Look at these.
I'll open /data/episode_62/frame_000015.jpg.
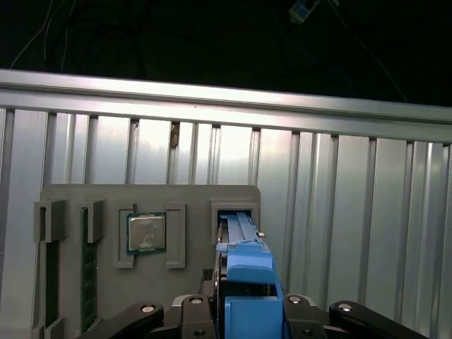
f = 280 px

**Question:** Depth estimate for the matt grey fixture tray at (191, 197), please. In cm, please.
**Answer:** 26.5 cm

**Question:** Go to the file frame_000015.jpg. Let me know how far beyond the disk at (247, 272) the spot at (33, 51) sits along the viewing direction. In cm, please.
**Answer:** 100.6 cm

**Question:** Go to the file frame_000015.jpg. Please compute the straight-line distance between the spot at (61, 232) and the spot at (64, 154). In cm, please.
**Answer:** 7.5 cm

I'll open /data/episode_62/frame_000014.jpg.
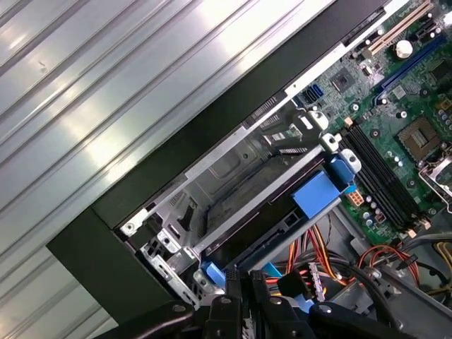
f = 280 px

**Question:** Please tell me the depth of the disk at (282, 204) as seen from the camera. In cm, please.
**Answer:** 18.3 cm

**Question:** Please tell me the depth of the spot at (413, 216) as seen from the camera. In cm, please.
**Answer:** 32.2 cm

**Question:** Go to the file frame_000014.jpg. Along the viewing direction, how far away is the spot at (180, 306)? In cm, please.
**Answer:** 10.3 cm

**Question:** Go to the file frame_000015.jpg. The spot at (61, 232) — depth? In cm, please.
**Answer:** 25.3 cm

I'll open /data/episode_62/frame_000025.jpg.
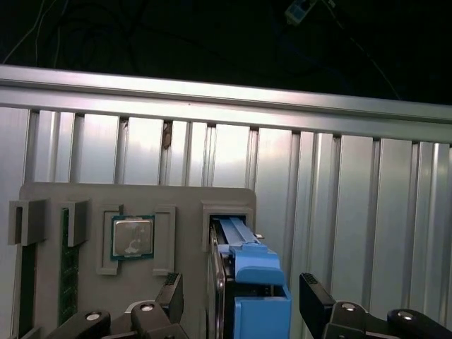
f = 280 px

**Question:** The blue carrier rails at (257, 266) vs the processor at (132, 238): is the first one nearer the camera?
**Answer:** Yep

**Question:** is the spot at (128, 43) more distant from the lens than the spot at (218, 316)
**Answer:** Yep

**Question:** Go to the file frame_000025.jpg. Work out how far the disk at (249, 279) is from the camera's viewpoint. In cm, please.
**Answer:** 9.6 cm

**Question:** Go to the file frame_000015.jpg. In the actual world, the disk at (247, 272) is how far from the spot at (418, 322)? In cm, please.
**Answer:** 28.3 cm

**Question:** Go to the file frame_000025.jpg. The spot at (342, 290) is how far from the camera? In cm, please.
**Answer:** 26.5 cm

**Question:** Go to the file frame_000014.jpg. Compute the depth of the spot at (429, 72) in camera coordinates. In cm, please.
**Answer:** 31.8 cm

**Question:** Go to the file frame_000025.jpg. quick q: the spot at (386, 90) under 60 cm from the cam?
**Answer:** Nope

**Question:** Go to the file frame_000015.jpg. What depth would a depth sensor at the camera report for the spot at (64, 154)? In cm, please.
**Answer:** 26.9 cm

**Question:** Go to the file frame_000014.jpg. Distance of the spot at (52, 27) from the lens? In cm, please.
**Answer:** 31.1 cm

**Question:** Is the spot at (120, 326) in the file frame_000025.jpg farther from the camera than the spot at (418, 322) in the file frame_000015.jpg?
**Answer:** Nope

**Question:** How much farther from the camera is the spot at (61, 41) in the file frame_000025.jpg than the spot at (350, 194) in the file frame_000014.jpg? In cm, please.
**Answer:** 78.2 cm

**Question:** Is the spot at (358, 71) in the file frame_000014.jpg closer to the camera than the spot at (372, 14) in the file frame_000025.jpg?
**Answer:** Yep

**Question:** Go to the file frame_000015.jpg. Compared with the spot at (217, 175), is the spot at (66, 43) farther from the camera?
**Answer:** Yep

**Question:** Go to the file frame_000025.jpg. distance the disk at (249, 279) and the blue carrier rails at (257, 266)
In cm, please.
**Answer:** 0.5 cm

